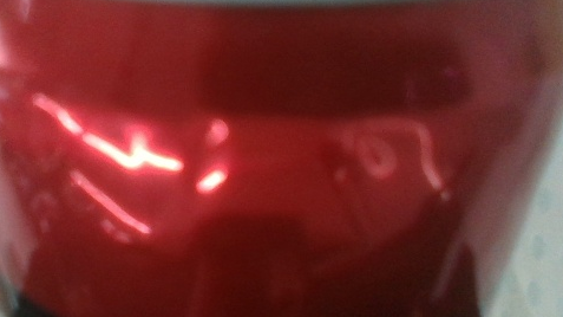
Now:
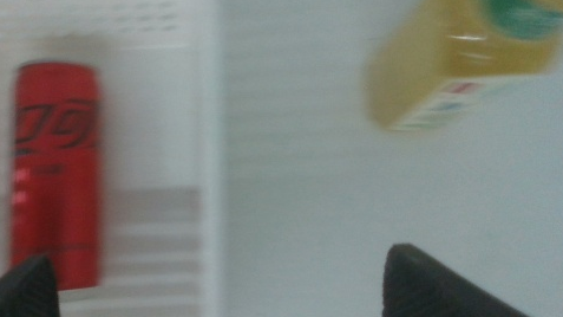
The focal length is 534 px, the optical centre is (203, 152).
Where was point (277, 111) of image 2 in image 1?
out of view
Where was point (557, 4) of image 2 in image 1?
out of view
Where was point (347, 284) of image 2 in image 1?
out of view
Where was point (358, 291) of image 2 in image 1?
out of view
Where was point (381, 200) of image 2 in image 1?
out of view
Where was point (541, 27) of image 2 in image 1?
out of view
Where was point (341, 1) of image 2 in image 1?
out of view
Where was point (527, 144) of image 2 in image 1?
out of view
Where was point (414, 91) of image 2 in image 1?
out of view
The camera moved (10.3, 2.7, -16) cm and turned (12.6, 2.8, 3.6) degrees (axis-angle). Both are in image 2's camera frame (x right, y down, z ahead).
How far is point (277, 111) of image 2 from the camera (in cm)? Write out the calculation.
Same point in image 1: out of view, so can't triangulate
Depth ≈ 38.0 cm
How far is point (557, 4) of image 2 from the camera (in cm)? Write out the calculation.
Same point in image 1: out of view, so can't triangulate
Depth ≈ 21.0 cm
